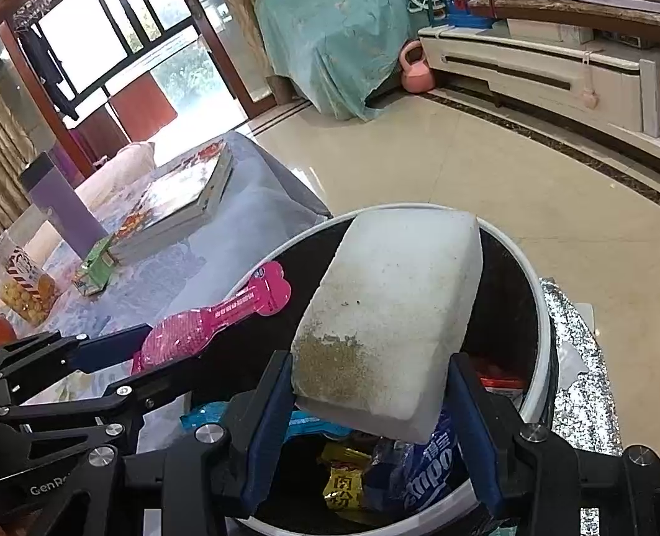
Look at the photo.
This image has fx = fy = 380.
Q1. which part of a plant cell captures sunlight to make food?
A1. the chloroplast

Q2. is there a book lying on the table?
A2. yes, there's a thick book on the cloth-covered table.

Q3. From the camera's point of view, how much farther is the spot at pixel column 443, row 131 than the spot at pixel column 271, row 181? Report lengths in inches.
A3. 34.3

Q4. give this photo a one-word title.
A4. cleanup

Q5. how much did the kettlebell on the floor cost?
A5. can't tell from the photo

